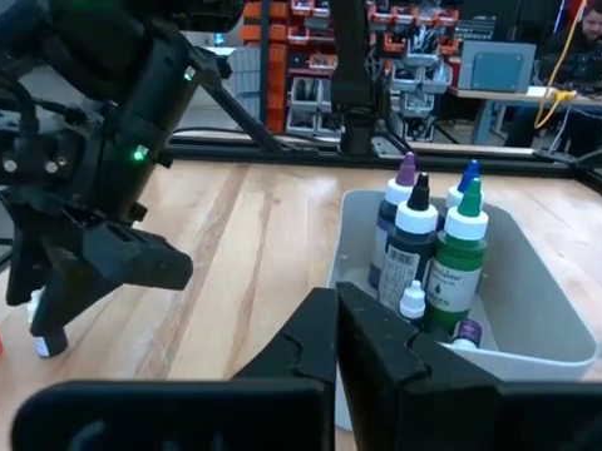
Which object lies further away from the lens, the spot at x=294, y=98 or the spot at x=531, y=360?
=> spot at x=294, y=98
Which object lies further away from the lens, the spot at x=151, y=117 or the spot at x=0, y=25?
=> spot at x=151, y=117
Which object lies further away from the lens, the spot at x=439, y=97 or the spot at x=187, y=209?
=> spot at x=439, y=97
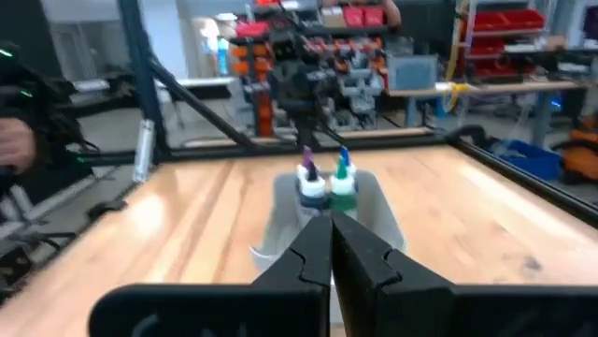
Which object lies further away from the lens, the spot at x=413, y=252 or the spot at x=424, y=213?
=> spot at x=424, y=213
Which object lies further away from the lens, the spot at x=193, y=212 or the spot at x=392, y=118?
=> spot at x=392, y=118
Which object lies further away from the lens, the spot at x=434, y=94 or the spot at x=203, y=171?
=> spot at x=434, y=94
